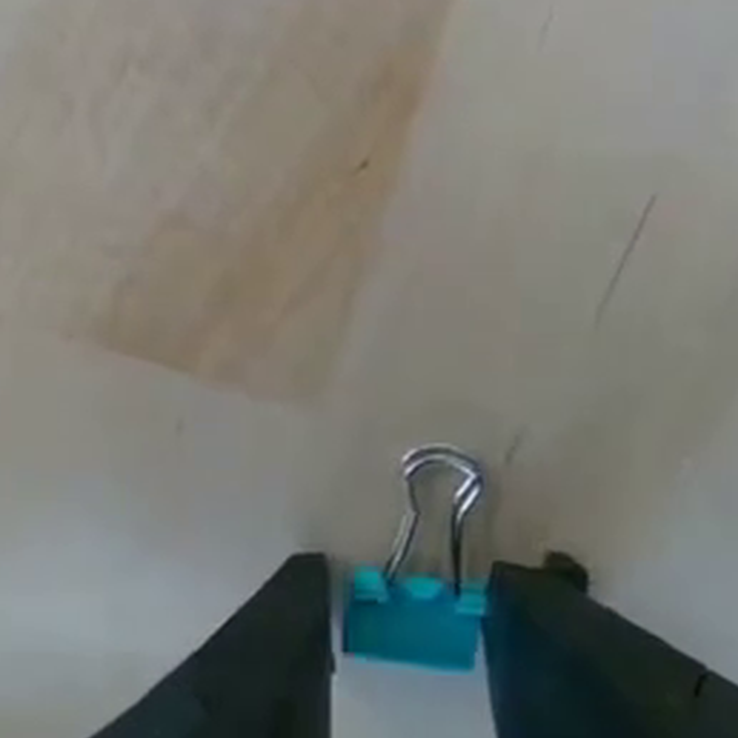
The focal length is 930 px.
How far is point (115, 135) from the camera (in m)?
0.089
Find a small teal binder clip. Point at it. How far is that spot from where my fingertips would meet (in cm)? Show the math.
Where the fingertips would meet: at (424, 605), depth ≈ 11.0 cm
Small teal binder clip: at (410, 610), depth ≈ 10.1 cm
Ahead = object depth − fingertip depth = 10.1 − 11.0 = -0.9 cm
Right of the fingertips ≈ -0.2 cm
Down from the fingertips ≈ -0.1 cm
Total distance = √(ahead² + right² + down²) = √((-0.9)² + (-0.2)² + (-0.1)²) = 0.9 cm
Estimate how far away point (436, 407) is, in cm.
10.0
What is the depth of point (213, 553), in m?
0.106
